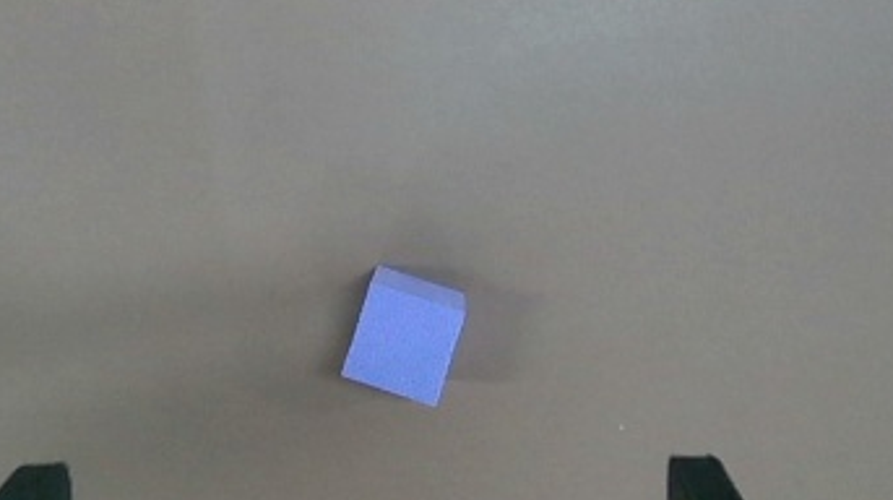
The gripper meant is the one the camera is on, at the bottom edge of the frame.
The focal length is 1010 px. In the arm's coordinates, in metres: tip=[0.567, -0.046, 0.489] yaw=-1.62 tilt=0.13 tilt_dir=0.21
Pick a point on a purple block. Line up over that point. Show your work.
Purple block: at (407, 339)
Going straight down, the gripper lands at: (440, 206)
Offset right in the picture ≈ -0.018 m
Offset up in the picture ≈ -0.074 m
Picture right, in the arm's axes = (cos(yaw), sin(yaw)) = (cos(-1.62), sin(-1.62)) = (-0.049, -0.999)
Picture up, in the arm's axes = (-sin(yaw), cos(yaw)) = (0.999, -0.049)
Move = offset right × picture right + offset up × picture up = -0.018 × (-0.049, -0.999) + (-0.074) × (0.999, -0.049) = (-0.073, 0.022) m
Target = tip + move = (0.567, -0.046) + (-0.073, 0.022) = (0.494, -0.024) m
Length of the move = √((-0.073)² + 0.022²) = 0.076 m
Lined up before the move (within 0.02 m)? 0.076 ≥ 0.02, so no
